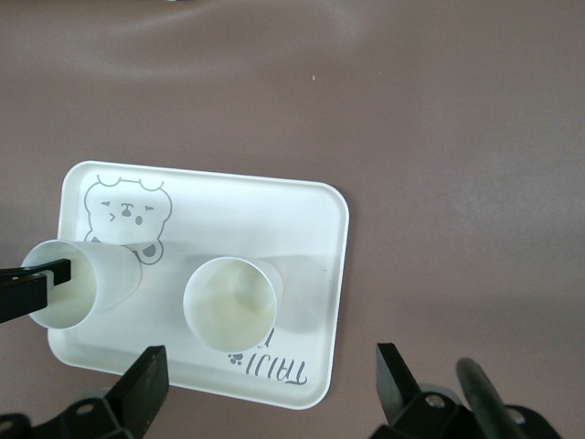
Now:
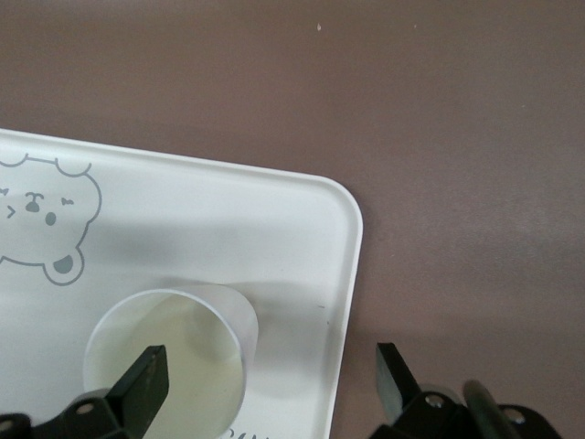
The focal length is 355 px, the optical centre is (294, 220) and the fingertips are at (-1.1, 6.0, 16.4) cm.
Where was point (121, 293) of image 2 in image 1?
[190, 267]
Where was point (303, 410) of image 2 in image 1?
[315, 341]
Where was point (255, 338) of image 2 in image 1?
[281, 293]
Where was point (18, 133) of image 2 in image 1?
[113, 164]
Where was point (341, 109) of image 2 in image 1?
[331, 134]
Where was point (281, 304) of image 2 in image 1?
[298, 269]
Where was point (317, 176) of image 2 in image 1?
[317, 182]
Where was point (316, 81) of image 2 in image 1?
[314, 116]
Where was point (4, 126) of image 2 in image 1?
[103, 160]
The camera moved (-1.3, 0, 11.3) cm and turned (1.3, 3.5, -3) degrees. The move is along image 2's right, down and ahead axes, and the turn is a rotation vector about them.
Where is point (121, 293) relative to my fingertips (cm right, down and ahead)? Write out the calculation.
Match in image 1: (190, 267)
Lens distortion: small
Without the rotation = (190, 267) rotated by (-1.3, -3.5, 3) degrees = (163, 270)
Shift in x = 163 − 121 = 42 px
Pixels from centre = 163 − 294 = -131 px
Depth = (focal length × move right − pixels from centre × move ahead) ÷ shift = (355 × (-1.3) − (-131) × 11.3) ÷ 42 = (-461.5 − (-1480.3)) ÷ 42 = 1018.8 ÷ 42 = 24.3 cm
Right of the camera ≈ -12.0 cm
Down from the camera ≈ 5.0 cm
Offset = (right, down, depth) − fingertips = (-12.0, 5.0, 24.3) − (-1.1, 6.0, 16.4) = (-10.9, -1.0, 7.9) cm
Is that point where the fingertips would close? no
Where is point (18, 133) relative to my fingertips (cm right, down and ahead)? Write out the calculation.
Match in image 1: (113, 164)
Lens distortion: small
Without the rotation = (113, 164) rotated by (-1.3, -3.5, 3) degrees = (89, 160)
Shift in x = 89 − 18 = 71 px
Pixels from centre = 89 − 294 = -205 px
Depth = (focal length × move right − pixels from centre × move ahead) ÷ shift = (355 × (-1.3) − (-205) × 11.3) ÷ 71 = (-461.5 − (-2316.5)) ÷ 71 = 1855 ÷ 71 = 26.1 cm
Right of the camera ≈ -20.5 cm
Down from the camera ≈ -6.5 cm
Offset = (right, down, depth) − fingertips = (-20.5, -6.5, 26.1) − (-1.1, 6.0, 16.4) = (-19.4, -12.5, 9.7) cm
Is that point where the fingertips would close? no
